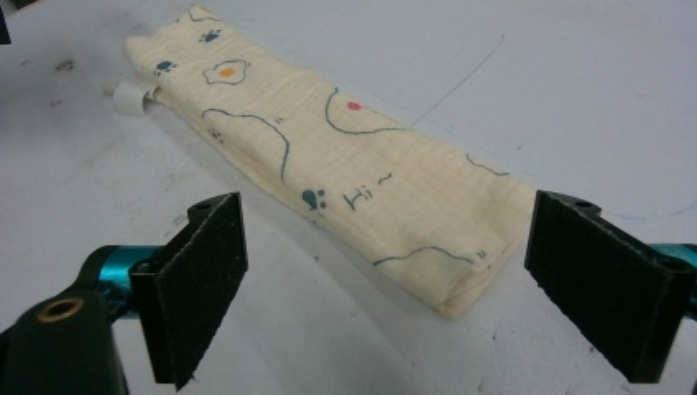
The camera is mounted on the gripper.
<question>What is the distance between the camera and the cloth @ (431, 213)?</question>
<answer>5.8 in</answer>
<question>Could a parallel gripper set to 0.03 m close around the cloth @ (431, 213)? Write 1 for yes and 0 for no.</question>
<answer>0</answer>
